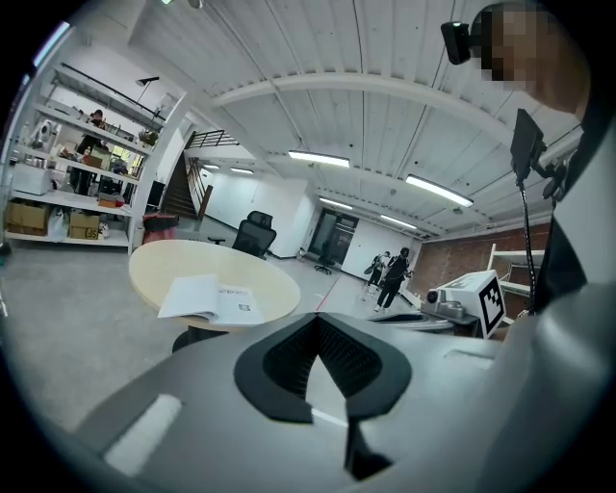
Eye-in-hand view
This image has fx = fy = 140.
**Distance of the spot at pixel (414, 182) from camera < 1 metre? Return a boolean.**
False

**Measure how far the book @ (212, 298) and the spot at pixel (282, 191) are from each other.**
Going straight from the book @ (212, 298) to the spot at pixel (282, 191) covers 4.8 metres.

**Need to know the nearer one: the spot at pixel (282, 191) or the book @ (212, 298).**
Between the book @ (212, 298) and the spot at pixel (282, 191), the nearer to the camera turns out to be the book @ (212, 298).

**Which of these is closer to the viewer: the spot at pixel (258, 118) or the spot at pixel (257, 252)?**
In this photo, of the spot at pixel (258, 118) and the spot at pixel (257, 252), the one closer to the camera is the spot at pixel (257, 252).

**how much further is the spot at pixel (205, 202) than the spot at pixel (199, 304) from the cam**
The range offset of the spot at pixel (205, 202) beyond the spot at pixel (199, 304) is 3.9 metres.

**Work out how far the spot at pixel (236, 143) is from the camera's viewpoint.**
The depth of the spot at pixel (236, 143) is 4.1 metres.

